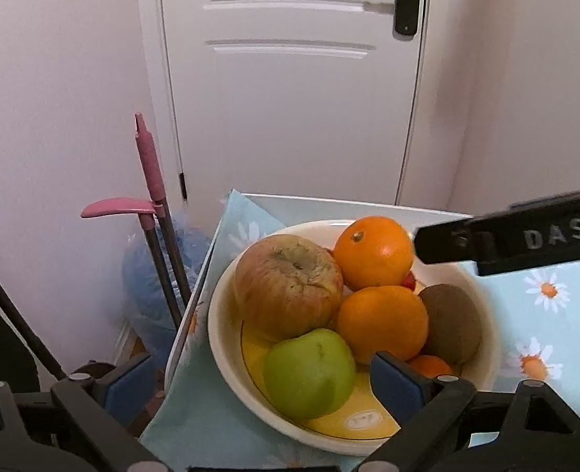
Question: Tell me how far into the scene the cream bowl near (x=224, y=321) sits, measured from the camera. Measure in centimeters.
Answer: 25.4cm

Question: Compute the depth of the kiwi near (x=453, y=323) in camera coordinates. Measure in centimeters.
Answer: 24.2cm

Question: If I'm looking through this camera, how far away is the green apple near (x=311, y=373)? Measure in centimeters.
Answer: 19.9cm

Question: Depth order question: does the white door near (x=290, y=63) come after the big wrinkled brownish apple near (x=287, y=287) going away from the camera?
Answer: Yes

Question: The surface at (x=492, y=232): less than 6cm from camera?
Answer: No

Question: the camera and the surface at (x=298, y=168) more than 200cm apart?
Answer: No

